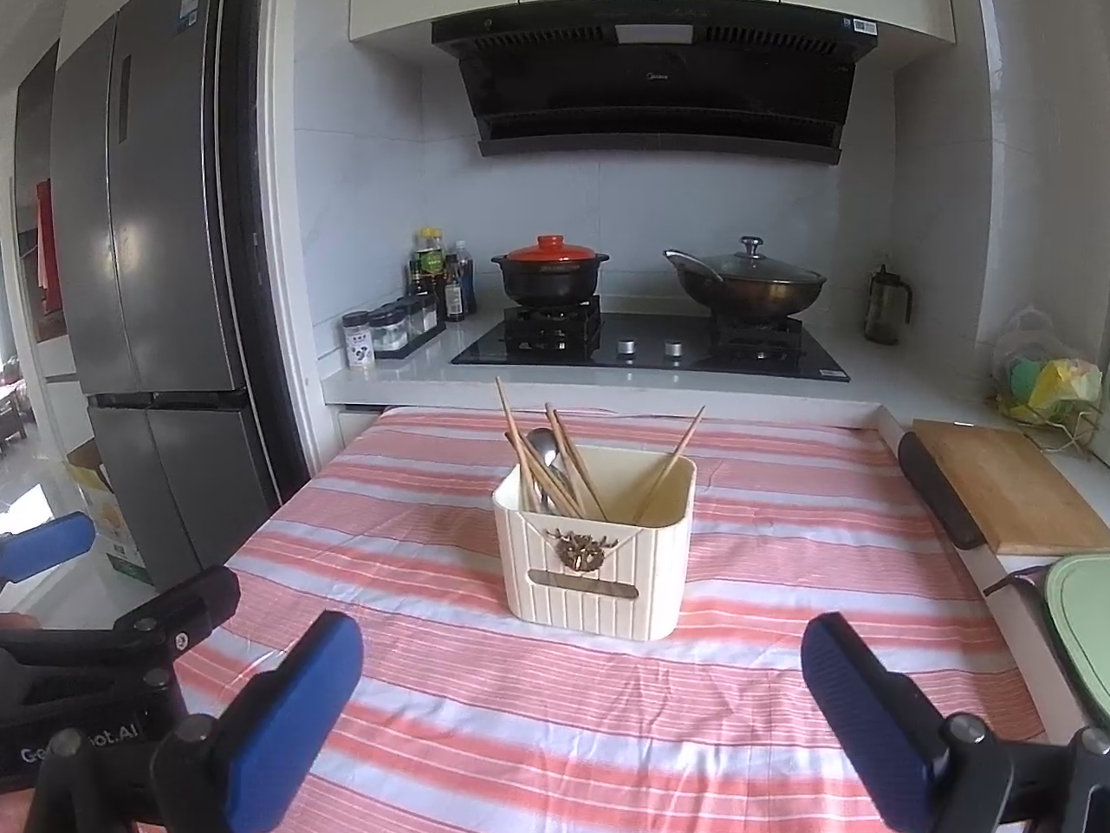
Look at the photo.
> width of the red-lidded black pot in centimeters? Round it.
20 cm
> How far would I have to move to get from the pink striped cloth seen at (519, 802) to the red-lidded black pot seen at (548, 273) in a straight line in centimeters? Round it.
94 cm
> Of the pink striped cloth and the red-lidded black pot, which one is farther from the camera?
the red-lidded black pot
